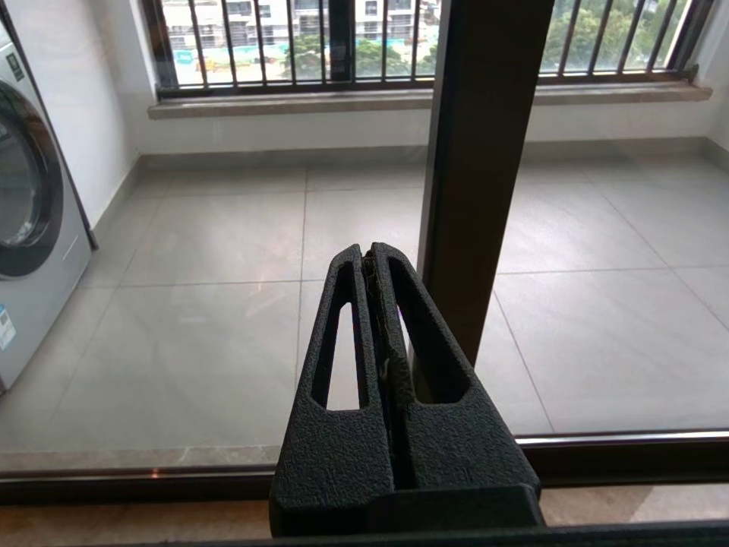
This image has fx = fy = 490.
How far away from the viewer does the brown stile @ 487,153 sit?
About 0.57 metres
what is distance of point 272,178 to the camera
About 2.02 metres
i need the depth for point 2,409
About 1.16 metres
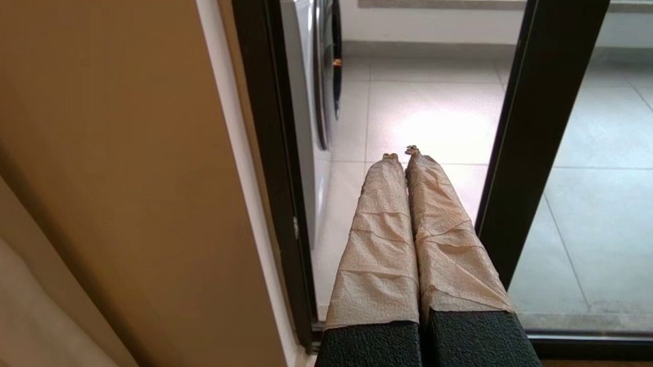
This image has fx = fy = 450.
How far away from the viewer does the stile @ 541,113 sit?
About 0.58 metres
what is distance of point 192,180 to the camera
About 0.56 metres
i need the depth for point 433,99
About 1.85 metres
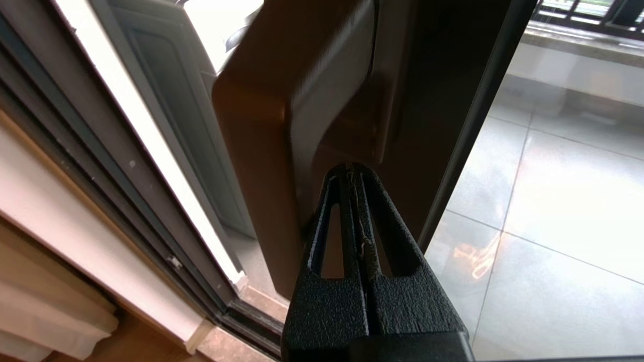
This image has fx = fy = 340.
How far away from the viewer does point 39,194 sit?
About 0.47 metres
what is distance of point 584,14 to the camera
About 1.40 metres
i need the depth for point 136,342
About 1.02 metres
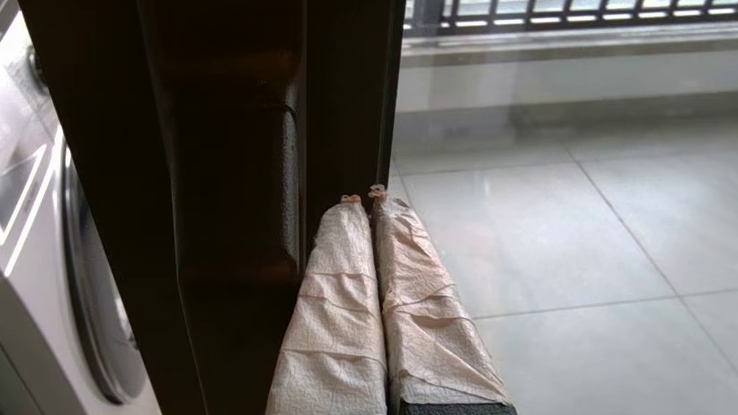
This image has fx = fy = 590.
How far away from the viewer does point 519,85 sit?
About 1.98 metres
what is distance of point 413,193 to the camera
About 1.82 metres
i need the depth for point 510,99
About 2.00 metres
